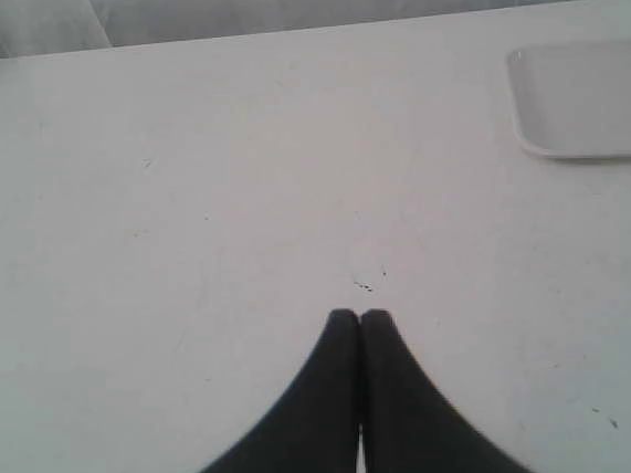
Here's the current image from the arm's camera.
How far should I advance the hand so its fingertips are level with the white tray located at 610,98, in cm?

36.7

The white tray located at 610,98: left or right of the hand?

right

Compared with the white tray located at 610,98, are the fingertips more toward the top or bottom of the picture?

bottom

